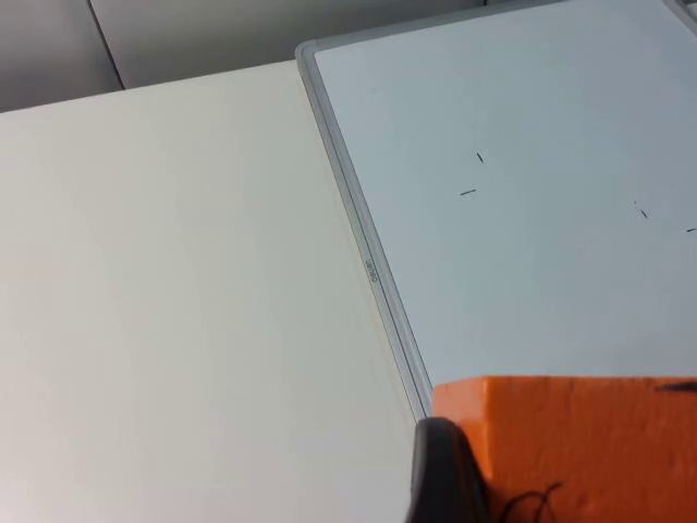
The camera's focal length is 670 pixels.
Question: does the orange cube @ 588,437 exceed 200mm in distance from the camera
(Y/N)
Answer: N

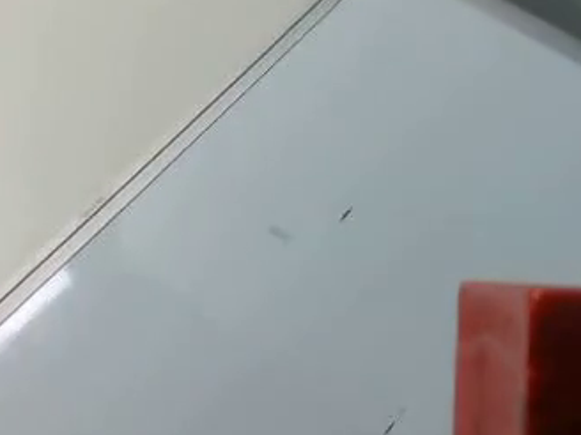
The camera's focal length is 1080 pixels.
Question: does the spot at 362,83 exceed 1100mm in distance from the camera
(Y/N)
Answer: N

